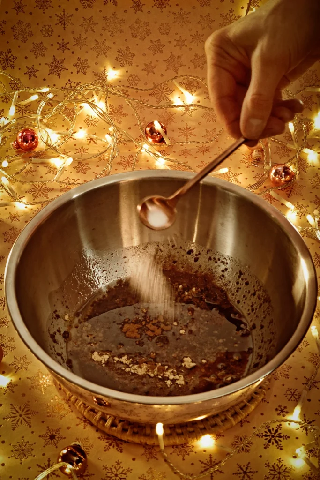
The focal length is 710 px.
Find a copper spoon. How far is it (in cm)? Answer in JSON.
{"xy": [166, 206], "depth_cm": 54.4}
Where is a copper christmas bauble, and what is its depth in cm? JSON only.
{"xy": [73, 459], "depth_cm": 47.1}
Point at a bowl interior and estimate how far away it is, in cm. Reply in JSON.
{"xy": [201, 222], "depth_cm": 59.8}
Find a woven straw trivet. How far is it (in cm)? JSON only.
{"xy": [170, 430], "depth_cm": 49.0}
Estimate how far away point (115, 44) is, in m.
0.733
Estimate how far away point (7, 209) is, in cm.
65.0
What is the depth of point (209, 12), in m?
0.732
